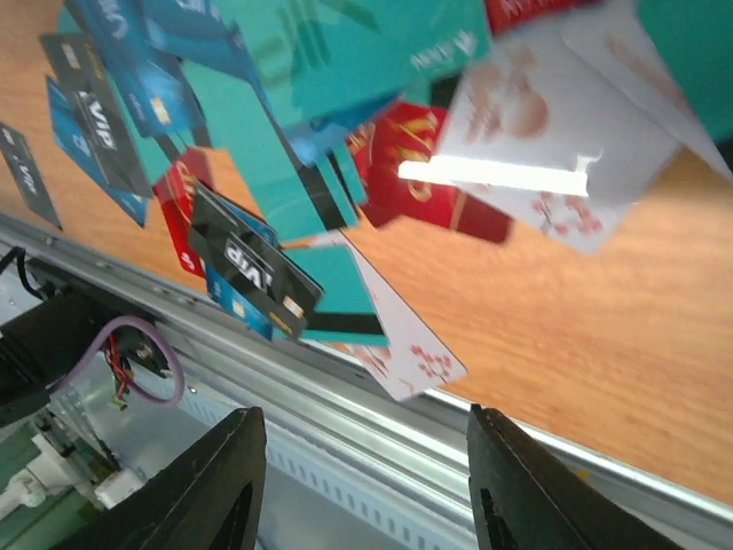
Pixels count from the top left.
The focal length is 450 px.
The camera sees the white card at x=604, y=33 at a depth of 97 millimeters.
The fingertips would come level with the blue card at x=67, y=132 after a forward move of 210 millimeters.
The left/right displacement of the black card at x=72, y=54 relative to the tool tip is 149 millimeters to the left.
